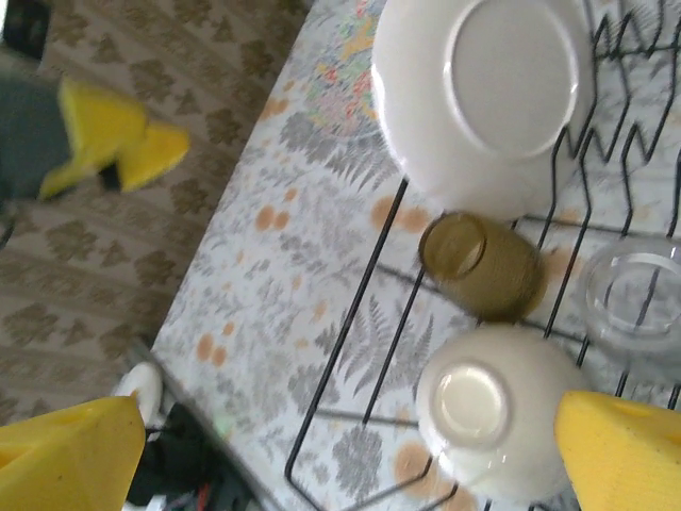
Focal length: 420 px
> Imagine someone sliding the dish rack at (632, 32) over to the white plate at (481, 80). Right or left, in the image?
Left.
> Toward the dish rack at (632, 32), how far does the amber-brown cup at (481, 263) need to go in each camera direction: left/right, up/down, forward/back? (Unit: centimetres)
15.9 centimetres right; 19.2 centimetres up; 9.3 centimetres forward.
> For reaching the amber-brown cup, does the white plate at (481, 80) go up or down in the picture?
Down.
